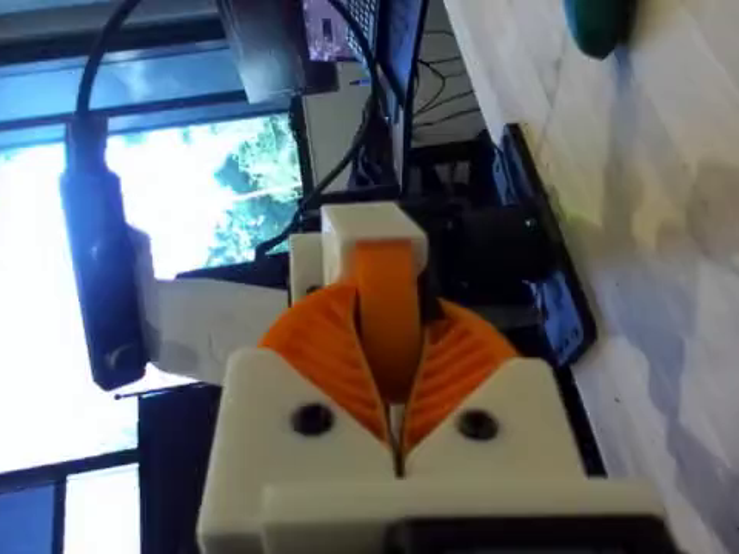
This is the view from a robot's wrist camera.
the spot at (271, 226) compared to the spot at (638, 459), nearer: spot at (638, 459)
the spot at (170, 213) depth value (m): 3.5
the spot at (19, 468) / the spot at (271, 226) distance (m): 1.8
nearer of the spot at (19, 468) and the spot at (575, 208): spot at (575, 208)
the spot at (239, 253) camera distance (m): 3.4
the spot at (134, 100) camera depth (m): 3.8
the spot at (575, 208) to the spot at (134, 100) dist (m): 4.0
